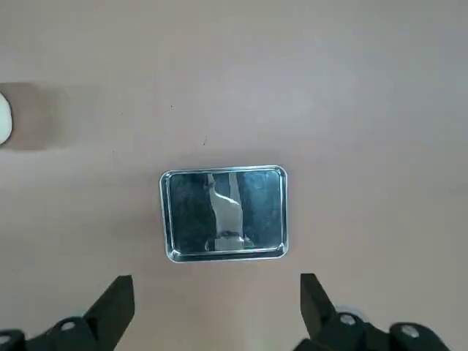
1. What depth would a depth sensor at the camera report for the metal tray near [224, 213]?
~61 cm
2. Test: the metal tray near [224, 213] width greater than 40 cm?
Nope
